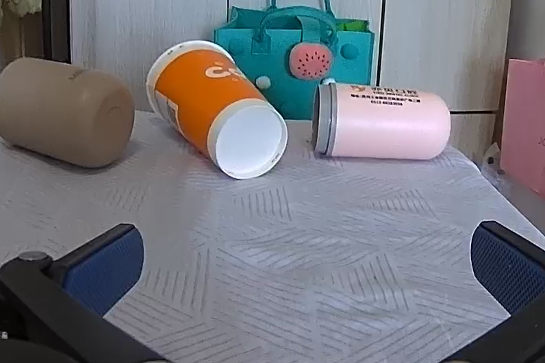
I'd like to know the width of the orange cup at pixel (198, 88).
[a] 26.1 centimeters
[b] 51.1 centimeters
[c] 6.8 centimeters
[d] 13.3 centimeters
c
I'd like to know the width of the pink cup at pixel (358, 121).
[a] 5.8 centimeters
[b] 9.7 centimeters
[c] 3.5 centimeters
a
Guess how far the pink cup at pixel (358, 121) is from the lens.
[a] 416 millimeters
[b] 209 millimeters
a
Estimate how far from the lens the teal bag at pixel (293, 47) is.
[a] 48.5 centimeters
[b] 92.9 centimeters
b
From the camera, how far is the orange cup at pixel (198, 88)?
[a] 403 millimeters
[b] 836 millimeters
a
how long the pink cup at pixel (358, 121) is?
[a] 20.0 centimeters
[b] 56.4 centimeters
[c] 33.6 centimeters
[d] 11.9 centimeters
d
